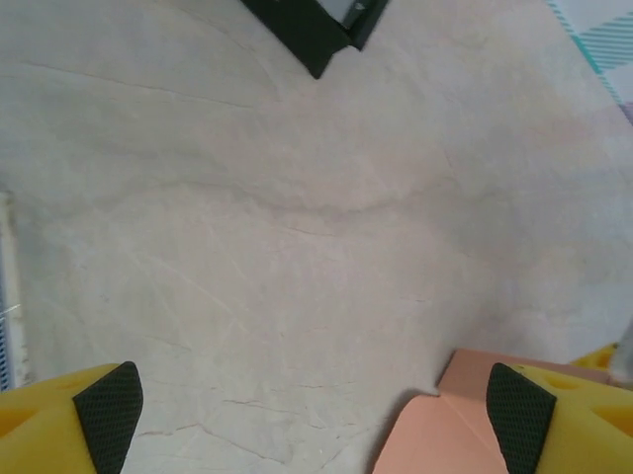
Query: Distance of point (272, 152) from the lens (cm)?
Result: Roughly 21.8 centimeters.
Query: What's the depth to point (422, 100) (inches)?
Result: Roughly 11.7 inches.
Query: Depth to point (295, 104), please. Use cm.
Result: Roughly 22.9 centimeters.
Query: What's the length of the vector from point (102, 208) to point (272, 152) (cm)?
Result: Roughly 9.3 centimeters.
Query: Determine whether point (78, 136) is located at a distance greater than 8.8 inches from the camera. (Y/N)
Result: N.
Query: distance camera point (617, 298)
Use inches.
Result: Roughly 20.3 inches.
